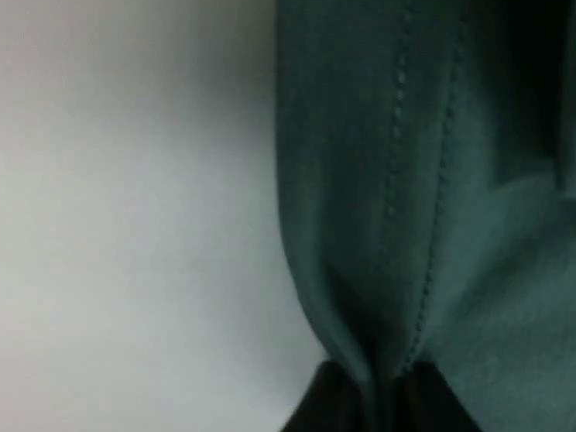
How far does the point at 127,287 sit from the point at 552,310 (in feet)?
0.227

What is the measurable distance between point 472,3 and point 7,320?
87 millimetres

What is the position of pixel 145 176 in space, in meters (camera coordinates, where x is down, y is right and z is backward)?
(-0.005, -0.020, -0.102)

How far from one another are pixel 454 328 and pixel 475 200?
2.3 centimetres

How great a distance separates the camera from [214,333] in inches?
4.55

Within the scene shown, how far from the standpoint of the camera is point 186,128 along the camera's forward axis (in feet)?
0.321

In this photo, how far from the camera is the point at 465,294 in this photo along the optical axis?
11.2 centimetres

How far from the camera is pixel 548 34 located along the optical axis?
3.70 inches

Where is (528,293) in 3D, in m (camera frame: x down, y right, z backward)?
(0.013, 0.040, -0.112)

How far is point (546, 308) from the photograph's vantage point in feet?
0.370

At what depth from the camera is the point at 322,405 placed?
3.79 inches

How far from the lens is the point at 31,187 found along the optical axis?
0.345 ft

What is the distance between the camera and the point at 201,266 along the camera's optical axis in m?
0.109

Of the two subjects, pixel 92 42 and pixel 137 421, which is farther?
pixel 137 421

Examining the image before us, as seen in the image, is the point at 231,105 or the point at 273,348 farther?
the point at 273,348

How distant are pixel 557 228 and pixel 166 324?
0.065 m

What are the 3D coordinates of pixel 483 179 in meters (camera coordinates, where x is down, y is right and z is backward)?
(-0.006, 0.029, -0.103)

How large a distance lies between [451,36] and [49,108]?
5.5 cm

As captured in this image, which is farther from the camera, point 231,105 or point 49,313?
point 49,313

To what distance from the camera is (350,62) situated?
98mm

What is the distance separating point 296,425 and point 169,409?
0.040 meters
